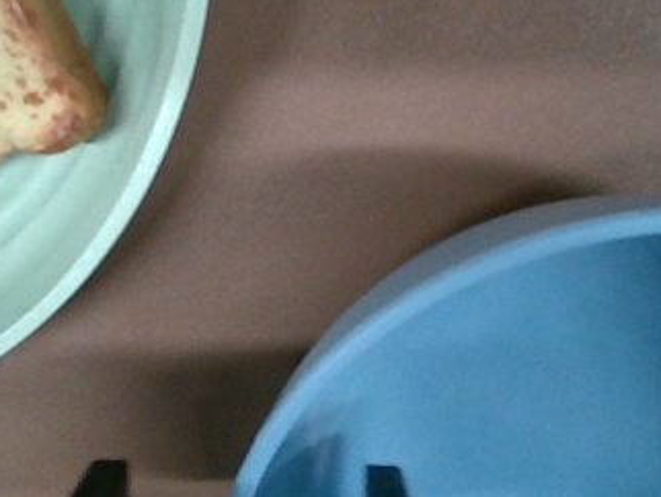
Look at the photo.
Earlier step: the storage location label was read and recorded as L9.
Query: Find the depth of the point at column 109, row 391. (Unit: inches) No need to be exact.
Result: 7
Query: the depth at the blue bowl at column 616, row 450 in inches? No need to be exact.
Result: 7
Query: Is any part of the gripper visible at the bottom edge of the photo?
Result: Yes, dark tips are visible.
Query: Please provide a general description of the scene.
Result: A brown surface holds a blue, round-rimmed vessel at the lower right and a pale green plate at the upper left, both only partly in view. A light golden item with brown spots, resembling bread or another baked food, rests on the plate. Two dark gripper tips appear along the bottom edge.
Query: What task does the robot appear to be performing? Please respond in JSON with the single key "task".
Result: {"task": "apparently handling items of tableware or food on a surface; the exact goal is unclear"}
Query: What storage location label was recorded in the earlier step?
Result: The recorded storage location label was L9.
